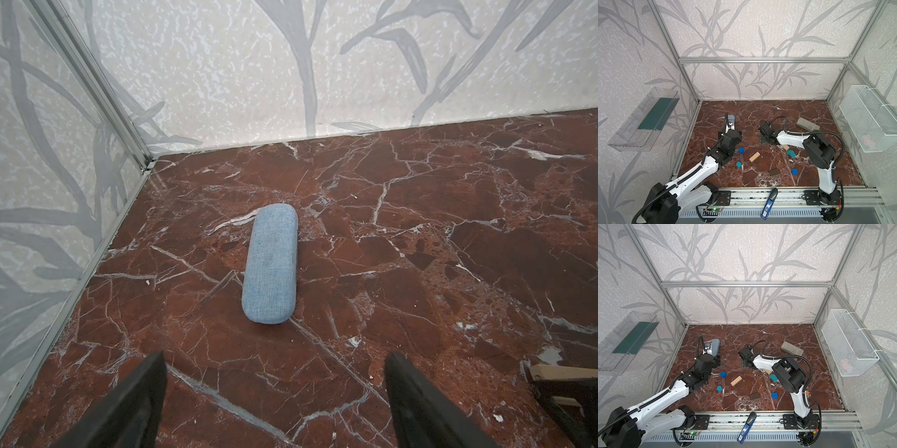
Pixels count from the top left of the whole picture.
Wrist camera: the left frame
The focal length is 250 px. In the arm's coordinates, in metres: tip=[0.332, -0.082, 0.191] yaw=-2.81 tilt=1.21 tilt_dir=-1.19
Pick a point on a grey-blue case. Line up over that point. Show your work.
Grey-blue case: at (271, 268)
Spot straight below the gripper: (303, 429)
Offset right in the picture ≈ -0.025 m
Offset up in the picture ≈ 0.137 m
Picture right, in the arm's axes = (cos(yaw), sin(yaw)) = (cos(-2.81), sin(-2.81)) = (-0.946, -0.326)
Picture up, in the arm's axes = (-sin(yaw), cos(yaw)) = (0.326, -0.946)
Move = offset right * picture right + offset up * picture up = -0.025 * (-0.946, -0.326) + 0.137 * (0.326, -0.946) = (0.068, -0.121) m
New position = tip + move = (0.332, -0.082) + (0.068, -0.121) = (0.400, -0.203) m
Distance to move = sqrt(0.068^2 + (-0.121)^2) = 0.139 m
Lined up before the move (within 0.02 m)? 0.139 >= 0.02, so no
